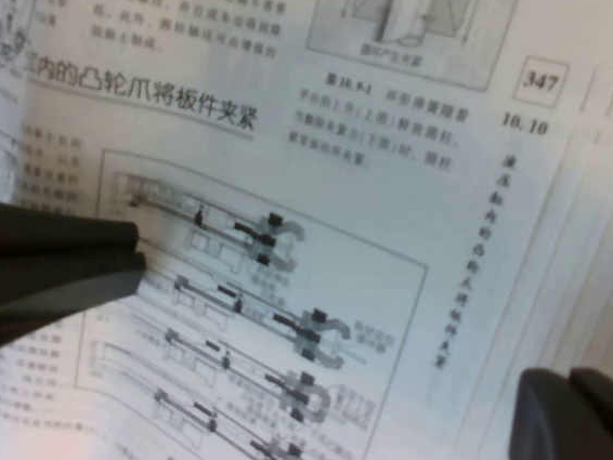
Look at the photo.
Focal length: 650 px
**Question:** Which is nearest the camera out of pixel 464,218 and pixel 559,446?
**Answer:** pixel 559,446

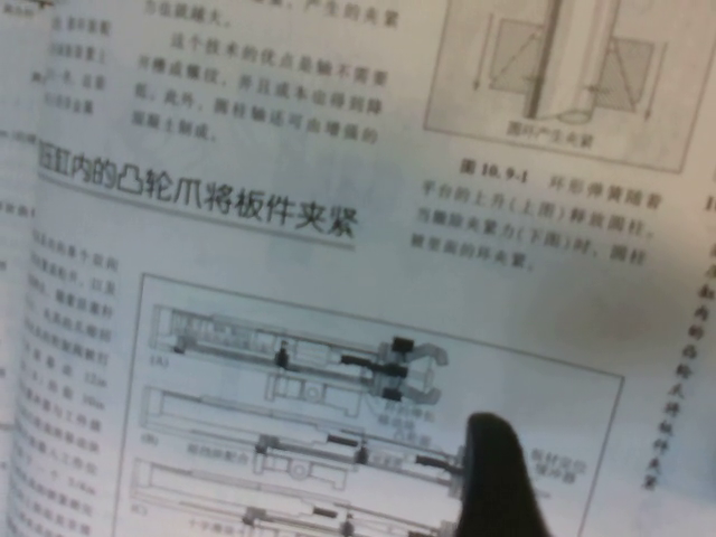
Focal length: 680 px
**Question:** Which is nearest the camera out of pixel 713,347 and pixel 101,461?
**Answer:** pixel 713,347

